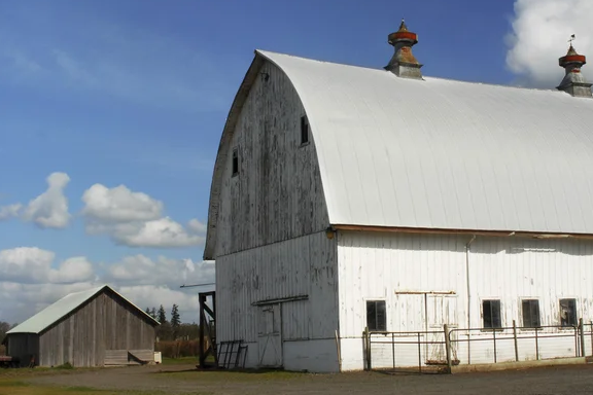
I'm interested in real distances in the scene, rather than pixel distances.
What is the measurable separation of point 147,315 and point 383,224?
2809cm

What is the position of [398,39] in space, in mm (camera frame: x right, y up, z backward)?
(4541, 7006, -40037)

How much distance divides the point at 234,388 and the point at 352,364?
580 centimetres

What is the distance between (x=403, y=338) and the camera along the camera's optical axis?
1179 inches

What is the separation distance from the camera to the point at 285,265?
106 ft

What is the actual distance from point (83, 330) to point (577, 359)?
103ft

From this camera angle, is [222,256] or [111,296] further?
[111,296]

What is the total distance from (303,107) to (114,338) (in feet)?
90.2

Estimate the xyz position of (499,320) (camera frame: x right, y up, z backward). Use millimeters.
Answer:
(7171, -4339, -31818)

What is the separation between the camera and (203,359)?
38337mm

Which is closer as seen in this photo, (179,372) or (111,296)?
(179,372)

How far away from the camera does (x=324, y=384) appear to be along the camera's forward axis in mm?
24596

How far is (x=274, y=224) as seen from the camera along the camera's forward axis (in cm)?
3316

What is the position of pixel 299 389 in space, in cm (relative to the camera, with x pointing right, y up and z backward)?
(7, -492, -2311)

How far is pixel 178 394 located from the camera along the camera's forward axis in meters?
22.4

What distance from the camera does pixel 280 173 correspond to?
32753 millimetres

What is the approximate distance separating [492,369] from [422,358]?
2.74m

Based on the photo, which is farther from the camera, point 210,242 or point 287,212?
point 210,242

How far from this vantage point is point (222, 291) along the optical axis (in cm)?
3712

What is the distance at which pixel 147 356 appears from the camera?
54.2 metres

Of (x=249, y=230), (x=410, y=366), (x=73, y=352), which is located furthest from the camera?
(x=73, y=352)

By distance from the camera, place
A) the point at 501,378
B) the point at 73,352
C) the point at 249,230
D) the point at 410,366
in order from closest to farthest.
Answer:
the point at 501,378
the point at 410,366
the point at 249,230
the point at 73,352

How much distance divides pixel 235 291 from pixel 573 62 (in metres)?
21.0
